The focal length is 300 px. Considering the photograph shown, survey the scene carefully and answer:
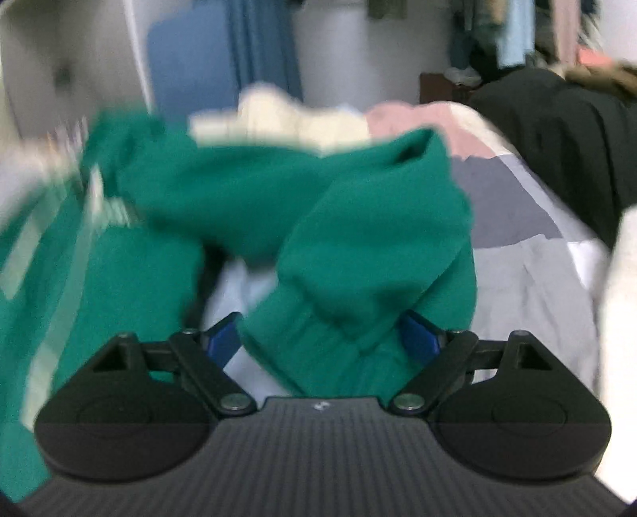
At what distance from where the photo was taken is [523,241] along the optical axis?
0.24 metres

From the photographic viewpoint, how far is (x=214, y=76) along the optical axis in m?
1.00

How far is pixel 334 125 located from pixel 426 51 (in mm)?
1960

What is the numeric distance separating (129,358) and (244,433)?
0.160ft

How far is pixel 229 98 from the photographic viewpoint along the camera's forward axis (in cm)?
107.5

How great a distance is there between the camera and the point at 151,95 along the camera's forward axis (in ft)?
3.33

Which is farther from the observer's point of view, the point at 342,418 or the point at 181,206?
the point at 181,206

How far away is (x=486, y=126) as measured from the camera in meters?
0.42

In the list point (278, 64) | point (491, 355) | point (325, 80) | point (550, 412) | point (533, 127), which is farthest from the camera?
point (325, 80)

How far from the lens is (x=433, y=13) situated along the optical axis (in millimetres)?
1494

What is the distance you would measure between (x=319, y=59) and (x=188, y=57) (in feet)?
3.72

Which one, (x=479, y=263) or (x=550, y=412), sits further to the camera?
(x=479, y=263)

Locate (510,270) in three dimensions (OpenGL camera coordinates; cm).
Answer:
(16.0, -1.8, -21.7)

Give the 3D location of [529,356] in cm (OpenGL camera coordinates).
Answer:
(6.5, -3.4, -7.3)

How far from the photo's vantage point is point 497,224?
25.9cm

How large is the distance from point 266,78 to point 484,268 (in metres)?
1.87

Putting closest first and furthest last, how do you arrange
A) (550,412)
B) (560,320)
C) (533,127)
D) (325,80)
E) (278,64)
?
(550,412) → (560,320) → (533,127) → (278,64) → (325,80)

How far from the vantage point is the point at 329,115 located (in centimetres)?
44.7

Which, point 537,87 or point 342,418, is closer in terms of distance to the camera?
point 342,418

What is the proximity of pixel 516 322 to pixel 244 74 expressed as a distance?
1.26m

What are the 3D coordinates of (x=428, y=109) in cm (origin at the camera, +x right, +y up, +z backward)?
(18.1, 24.2, -44.9)

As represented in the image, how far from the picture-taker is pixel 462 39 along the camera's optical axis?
1.46m

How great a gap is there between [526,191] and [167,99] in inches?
52.04
